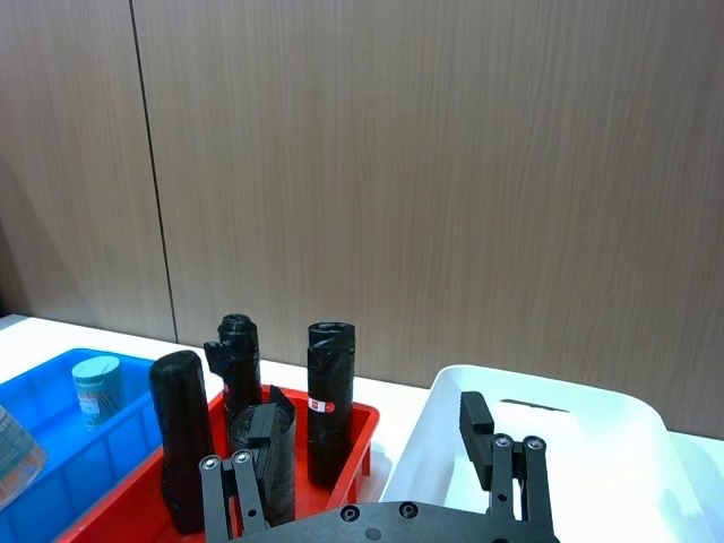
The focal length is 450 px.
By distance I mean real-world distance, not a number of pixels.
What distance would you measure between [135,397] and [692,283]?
0.667 metres

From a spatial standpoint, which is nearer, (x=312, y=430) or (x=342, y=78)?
(x=312, y=430)

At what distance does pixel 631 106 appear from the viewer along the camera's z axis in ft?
1.498

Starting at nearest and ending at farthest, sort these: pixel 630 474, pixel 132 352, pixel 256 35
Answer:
1. pixel 630 474
2. pixel 256 35
3. pixel 132 352

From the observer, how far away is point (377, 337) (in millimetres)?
630

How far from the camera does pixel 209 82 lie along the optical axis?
1.946 ft

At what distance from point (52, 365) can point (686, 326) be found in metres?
0.750

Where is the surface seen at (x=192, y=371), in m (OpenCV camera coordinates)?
(-0.136, 0.081, 0.360)

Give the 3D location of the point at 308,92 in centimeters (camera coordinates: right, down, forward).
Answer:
(-6.5, -22.6, 55.7)

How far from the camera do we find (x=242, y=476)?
131mm

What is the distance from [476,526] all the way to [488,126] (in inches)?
18.59

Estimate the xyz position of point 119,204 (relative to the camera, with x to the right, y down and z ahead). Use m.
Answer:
(-0.379, -0.107, 0.697)

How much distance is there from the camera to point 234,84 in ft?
1.913

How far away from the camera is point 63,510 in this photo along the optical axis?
1.293 feet

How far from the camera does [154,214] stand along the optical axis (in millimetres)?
684

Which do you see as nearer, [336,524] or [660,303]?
[336,524]

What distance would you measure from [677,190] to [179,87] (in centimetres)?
62.4

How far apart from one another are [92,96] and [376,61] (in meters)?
0.436

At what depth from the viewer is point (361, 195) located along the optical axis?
575 millimetres

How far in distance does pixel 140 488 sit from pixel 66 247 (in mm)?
551

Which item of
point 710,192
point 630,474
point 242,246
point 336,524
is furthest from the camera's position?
point 242,246

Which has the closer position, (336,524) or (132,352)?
(336,524)

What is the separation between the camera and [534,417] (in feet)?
1.465
